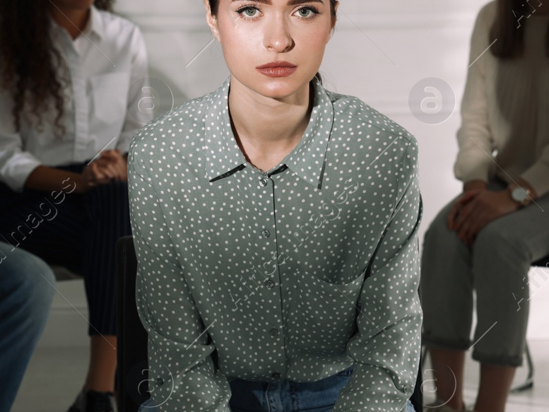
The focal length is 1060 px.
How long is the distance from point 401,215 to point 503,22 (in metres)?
1.52

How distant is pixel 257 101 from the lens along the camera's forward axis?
1465 mm

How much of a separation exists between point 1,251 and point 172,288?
3.50ft

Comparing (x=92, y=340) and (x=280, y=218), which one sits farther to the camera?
(x=92, y=340)

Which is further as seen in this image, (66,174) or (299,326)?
(66,174)

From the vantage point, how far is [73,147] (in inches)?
119

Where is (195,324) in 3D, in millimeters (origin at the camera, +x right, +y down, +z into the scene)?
(-110, 164, 1471)

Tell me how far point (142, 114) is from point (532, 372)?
57.0 inches

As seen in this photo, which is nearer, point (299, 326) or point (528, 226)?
point (299, 326)

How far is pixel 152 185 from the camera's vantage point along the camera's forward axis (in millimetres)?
1461

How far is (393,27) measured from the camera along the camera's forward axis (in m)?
3.81

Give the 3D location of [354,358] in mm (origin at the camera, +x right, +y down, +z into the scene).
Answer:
(111, 212, 1470)

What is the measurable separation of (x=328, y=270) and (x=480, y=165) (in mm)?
1453

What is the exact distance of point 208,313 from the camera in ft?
4.81

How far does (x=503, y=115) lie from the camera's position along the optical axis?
9.39ft

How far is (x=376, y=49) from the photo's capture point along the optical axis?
12.5 feet

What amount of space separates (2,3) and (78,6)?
0.78 feet

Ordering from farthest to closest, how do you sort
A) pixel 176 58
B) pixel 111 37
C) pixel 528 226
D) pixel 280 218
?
pixel 176 58, pixel 111 37, pixel 528 226, pixel 280 218

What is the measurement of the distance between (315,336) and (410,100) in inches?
96.9

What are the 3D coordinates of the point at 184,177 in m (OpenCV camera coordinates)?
(-0.12, -0.04, 1.45)

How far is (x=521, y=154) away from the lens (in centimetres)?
285

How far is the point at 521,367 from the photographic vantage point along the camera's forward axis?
3448mm

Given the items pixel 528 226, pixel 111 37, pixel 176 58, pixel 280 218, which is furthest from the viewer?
pixel 176 58
